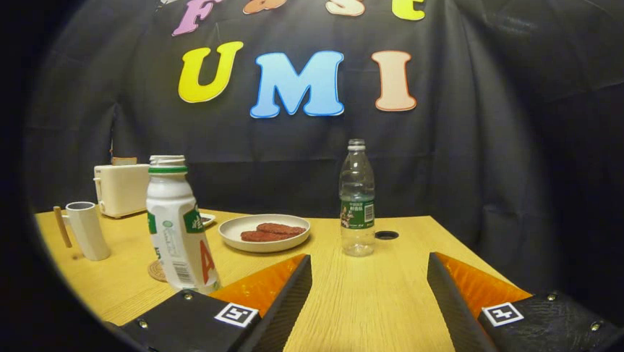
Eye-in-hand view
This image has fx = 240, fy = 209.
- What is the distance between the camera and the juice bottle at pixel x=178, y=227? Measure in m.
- Maybe 0.180 m.
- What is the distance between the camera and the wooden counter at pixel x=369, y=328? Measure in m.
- Maybe 0.194 m.
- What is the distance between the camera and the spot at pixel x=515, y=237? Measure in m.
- Maybe 0.511 m.
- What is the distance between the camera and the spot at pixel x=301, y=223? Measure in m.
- Maybe 0.570 m.
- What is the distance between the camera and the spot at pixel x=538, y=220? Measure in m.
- Maybe 0.435 m.
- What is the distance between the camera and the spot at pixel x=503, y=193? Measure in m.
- Maybe 0.576 m.
